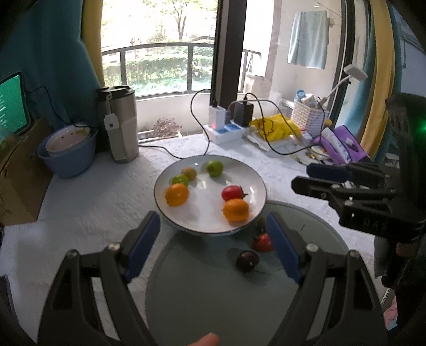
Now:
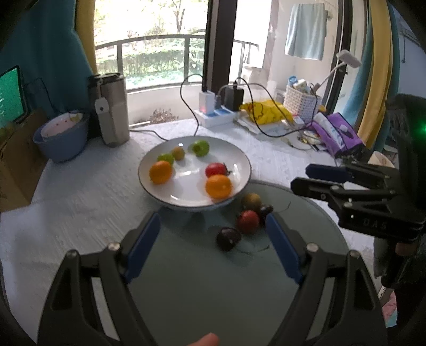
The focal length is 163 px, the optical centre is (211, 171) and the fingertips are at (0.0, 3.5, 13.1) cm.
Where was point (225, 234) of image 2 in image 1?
[245, 257]
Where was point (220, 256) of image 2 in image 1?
[239, 277]
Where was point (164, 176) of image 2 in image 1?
[181, 198]
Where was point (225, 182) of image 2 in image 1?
[243, 206]
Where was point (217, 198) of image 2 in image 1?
[235, 222]
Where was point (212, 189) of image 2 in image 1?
[230, 213]
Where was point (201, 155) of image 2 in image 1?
[215, 175]
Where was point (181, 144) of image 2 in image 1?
[196, 164]
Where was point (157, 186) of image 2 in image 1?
[173, 209]
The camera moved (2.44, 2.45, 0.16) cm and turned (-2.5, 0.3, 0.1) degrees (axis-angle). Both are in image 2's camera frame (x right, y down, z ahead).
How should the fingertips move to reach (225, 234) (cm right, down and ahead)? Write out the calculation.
In image 1: (245, 257)
Lens distortion: too large to triangulate
Estimated depth ~ 17.6 cm
Right of the camera ~ 1.6 cm
Down from the camera ~ 7.1 cm
From the fingertips = (right, down, depth) - fingertips = (1.6, 7.1, 17.6) - (0.0, 3.5, 13.1) = (1.6, 3.6, 4.5) cm
Would the fingertips close on that exact spot? no
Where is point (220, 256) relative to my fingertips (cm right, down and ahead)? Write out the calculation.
In image 1: (239, 277)
Lens distortion: too large to triangulate
Estimated depth ~ 17.5 cm
Right of the camera ~ 1.0 cm
Down from the camera ~ 10.0 cm
From the fingertips = (right, down, depth) - fingertips = (1.0, 10.0, 17.5) - (0.0, 3.5, 13.1) = (1.0, 6.5, 4.4) cm
Would the fingertips close on that exact spot? no
